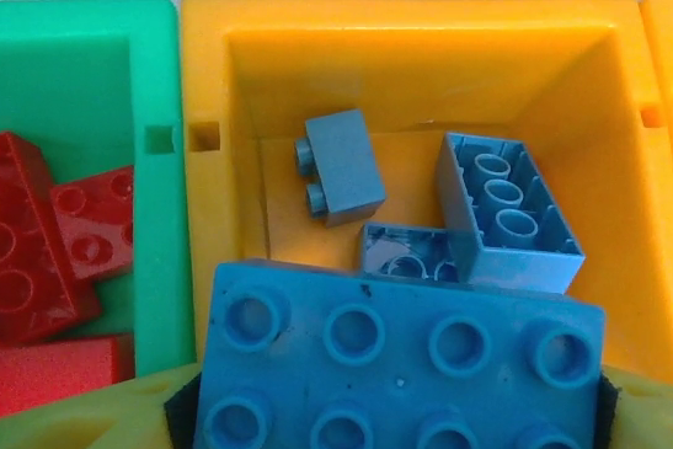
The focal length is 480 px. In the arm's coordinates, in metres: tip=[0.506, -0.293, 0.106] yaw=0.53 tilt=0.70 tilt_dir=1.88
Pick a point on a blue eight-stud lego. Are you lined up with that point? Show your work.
Blue eight-stud lego: pixel (398, 380)
Going straight down, the gripper lands at: (391, 389)
Error right in the picture ≈ -0.003 m
Error up in the picture ≈ 0.004 m
Picture right, in the arm's axes = (cos(yaw), sin(yaw)) = (cos(0.53), sin(0.53)) = (0.863, 0.506)
Picture up, in the arm's axes = (-sin(yaw), cos(yaw)) = (-0.506, 0.863)
Move = error right · picture right + error up · picture up = -0.003 · (0.863, 0.506) + 0.004 · (-0.506, 0.863) = (-0.005, 0.002) m
Target = tip + move = (0.506, -0.293) + (-0.005, 0.002) = (0.501, -0.291) m
Length of the move = √((-0.005)² + 0.002²) = 0.005 m
Lined up (within 0.02 m)? 0.005 < 0.02, so yes
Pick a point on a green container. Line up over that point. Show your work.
Green container: pixel (115, 31)
Going straight down, the gripper lands at: (391, 389)
Error right in the picture ≈ -0.062 m
Error up in the picture ≈ 0.076 m
Picture right, in the arm's axes = (cos(yaw), sin(yaw)) = (cos(0.53), sin(0.53)) = (0.863, 0.506)
Picture up, in the arm's axes = (-sin(yaw), cos(yaw)) = (-0.506, 0.863)
Move = error right · picture right + error up · picture up = -0.062 · (0.863, 0.506) + 0.076 · (-0.506, 0.863) = (-0.092, 0.034) m
Target = tip + move = (0.506, -0.293) + (-0.092, 0.034) = (0.414, -0.259) m
Length of the move = √((-0.092)² + 0.034²) = 0.098 m
Lined up to begin with (within 0.02 m)? 0.098 ≥ 0.02, so no
